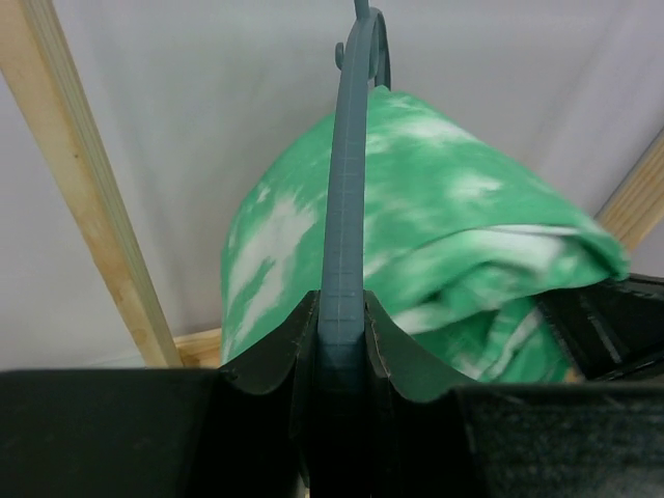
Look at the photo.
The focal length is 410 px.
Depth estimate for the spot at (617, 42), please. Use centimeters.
44.9 cm.

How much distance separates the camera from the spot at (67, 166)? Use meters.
0.197 m.

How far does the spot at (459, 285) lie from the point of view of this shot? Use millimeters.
171 mm.

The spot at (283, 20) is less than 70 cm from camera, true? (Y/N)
Y.

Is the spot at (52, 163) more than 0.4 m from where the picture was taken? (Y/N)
N.

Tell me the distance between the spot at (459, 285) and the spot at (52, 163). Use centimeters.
19.9 cm.

